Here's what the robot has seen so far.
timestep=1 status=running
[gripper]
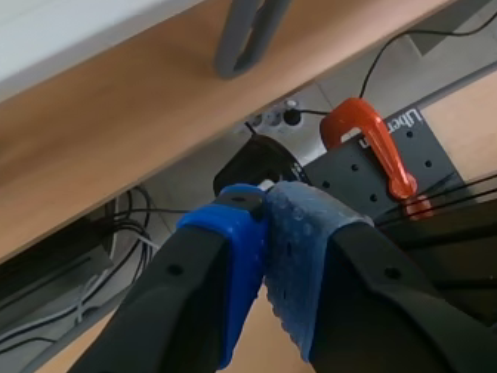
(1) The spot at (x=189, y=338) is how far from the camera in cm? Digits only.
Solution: 8.6
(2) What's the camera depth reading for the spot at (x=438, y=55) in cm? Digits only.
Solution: 134.4
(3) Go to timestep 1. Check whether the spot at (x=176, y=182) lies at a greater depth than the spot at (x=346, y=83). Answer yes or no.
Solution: no
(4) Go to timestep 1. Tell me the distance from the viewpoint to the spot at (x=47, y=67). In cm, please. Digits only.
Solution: 27.5
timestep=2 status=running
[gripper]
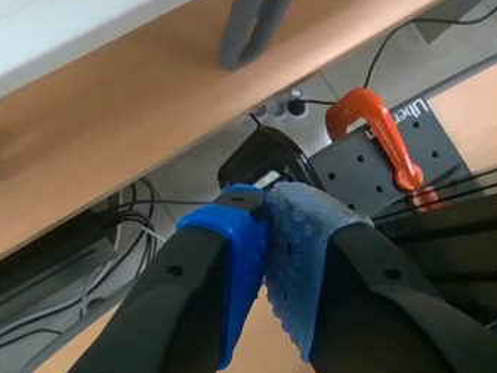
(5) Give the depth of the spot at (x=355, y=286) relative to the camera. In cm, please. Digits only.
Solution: 9.3
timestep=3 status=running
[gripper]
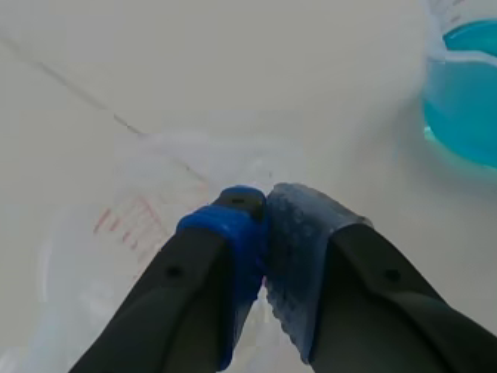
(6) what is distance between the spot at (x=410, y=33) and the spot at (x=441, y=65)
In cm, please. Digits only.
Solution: 10.4
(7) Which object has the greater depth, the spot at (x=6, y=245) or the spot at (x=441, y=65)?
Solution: spot at (x=6, y=245)
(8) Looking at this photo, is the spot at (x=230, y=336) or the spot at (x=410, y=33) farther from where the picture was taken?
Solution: spot at (x=410, y=33)
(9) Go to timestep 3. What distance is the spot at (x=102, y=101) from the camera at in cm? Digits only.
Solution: 35.9
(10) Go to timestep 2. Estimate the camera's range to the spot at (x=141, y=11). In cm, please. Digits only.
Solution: 28.1
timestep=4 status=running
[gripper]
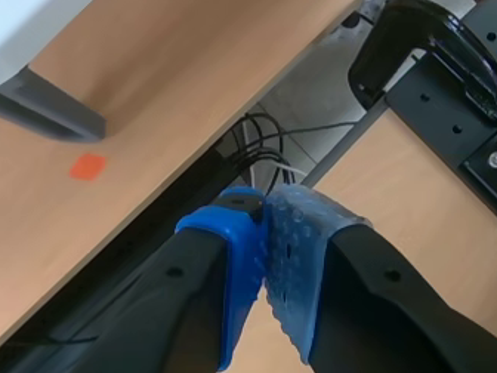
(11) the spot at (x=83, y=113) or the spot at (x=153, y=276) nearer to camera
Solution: spot at (x=153, y=276)
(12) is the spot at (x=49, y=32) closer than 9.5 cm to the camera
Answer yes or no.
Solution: no
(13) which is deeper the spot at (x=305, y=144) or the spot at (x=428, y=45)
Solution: spot at (x=305, y=144)
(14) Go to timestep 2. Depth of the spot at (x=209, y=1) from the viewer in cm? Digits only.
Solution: 52.1
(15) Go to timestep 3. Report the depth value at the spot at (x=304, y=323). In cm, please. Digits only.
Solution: 10.1
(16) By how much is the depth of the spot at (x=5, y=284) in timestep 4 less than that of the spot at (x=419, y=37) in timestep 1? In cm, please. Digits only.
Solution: 88.7
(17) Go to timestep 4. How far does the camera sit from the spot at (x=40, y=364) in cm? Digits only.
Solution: 60.2
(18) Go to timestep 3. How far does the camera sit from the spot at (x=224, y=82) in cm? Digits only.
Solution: 35.2
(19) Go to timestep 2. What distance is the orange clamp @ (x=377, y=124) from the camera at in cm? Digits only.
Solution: 49.3
